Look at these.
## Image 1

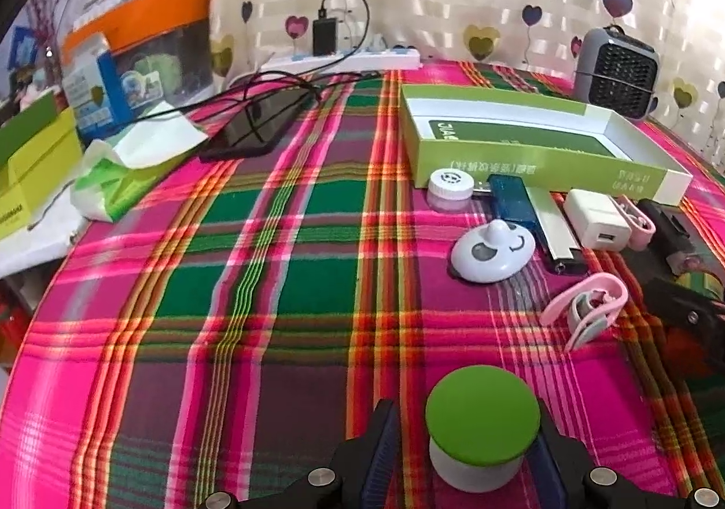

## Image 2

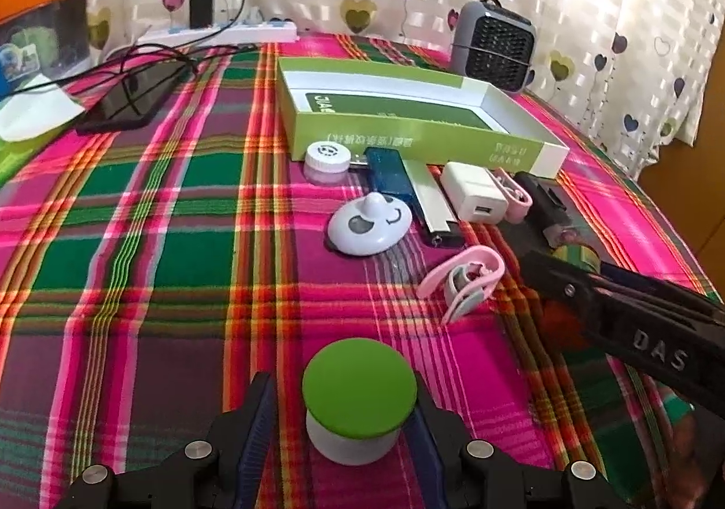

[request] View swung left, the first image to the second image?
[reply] No.
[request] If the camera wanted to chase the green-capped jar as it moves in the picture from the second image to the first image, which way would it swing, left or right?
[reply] Right.
